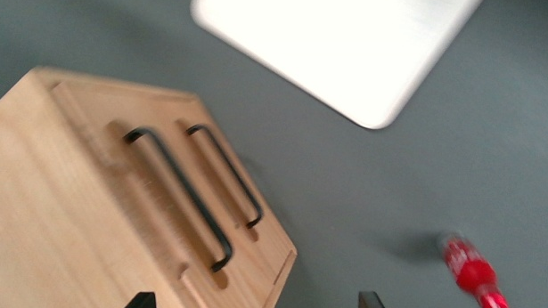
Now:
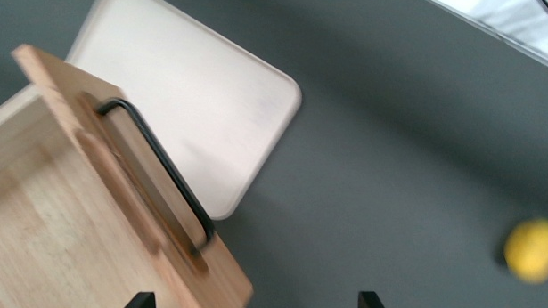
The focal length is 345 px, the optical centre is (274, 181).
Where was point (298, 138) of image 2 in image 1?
[471, 39]
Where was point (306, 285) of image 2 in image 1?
[462, 200]
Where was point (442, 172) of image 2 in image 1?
out of view
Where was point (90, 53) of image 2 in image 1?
out of view
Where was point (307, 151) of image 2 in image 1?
[480, 55]
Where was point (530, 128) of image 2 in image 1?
out of view
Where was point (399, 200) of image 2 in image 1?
out of view
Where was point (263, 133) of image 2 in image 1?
[429, 35]
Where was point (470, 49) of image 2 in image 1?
out of view
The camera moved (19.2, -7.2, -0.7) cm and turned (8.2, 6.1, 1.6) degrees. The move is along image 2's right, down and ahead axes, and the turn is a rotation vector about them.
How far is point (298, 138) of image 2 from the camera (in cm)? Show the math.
Match in image 1: (471, 39)
Lens distortion: small
Without the rotation = (471, 39) rotated by (-8.2, -6.1, -1.6) degrees = (414, 95)
Disparity in x = 414 - 298 = 116 px
Pixels from centre = 414 - 274 = 140 px
Depth = (focal length × move right - pixels from centre × move ahead) / disparity = (345 × 19.2 - 140 × (-0.7)) / 116 = (6624 - (-98)) / 116 = 6722 / 116 = 57.9 cm
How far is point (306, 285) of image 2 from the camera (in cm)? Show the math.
Match in image 1: (462, 200)
Lens distortion: small
Without the rotation = (462, 200) rotated by (-8.2, -6.1, -1.6) degrees = (421, 243)
Disparity in x = 421 - 306 = 115 px
Pixels from centre = 421 - 274 = 147 px
Depth = (focal length × move right - pixels from centre × move ahead) / disparity = (345 × 19.2 - 147 × (-0.7)) / 115 = (6624 - (-102.9)) / 115 = 6726.9 / 115 = 58.5 cm
